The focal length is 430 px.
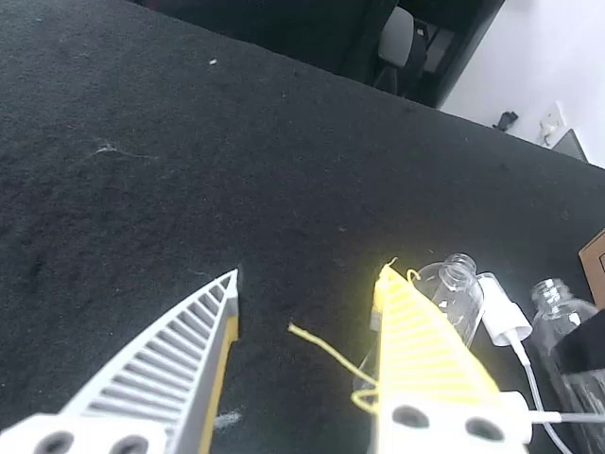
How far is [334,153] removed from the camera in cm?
37.5

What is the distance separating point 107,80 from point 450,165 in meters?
0.318

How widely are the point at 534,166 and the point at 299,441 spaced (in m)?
0.369

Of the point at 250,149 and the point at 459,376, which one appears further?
the point at 250,149

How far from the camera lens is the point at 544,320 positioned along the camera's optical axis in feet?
0.927

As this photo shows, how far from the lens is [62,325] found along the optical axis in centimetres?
21.9

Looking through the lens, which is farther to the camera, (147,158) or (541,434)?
(147,158)

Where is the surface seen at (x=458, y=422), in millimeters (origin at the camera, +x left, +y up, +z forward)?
(-29, -35, 74)

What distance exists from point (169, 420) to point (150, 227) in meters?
0.208

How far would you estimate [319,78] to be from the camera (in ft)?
1.524

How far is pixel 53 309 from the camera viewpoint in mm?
223

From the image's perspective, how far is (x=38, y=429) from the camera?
7.0 centimetres

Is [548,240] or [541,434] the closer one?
[541,434]

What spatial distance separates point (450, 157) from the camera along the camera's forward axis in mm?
413

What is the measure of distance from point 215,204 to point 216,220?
0.051ft

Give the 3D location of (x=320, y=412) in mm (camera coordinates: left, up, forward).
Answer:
(-16, -96, 217)

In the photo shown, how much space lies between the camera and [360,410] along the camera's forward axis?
0.728 feet

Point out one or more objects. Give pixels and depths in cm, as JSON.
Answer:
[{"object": "black table", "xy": [190, 142], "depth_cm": 34.2}]
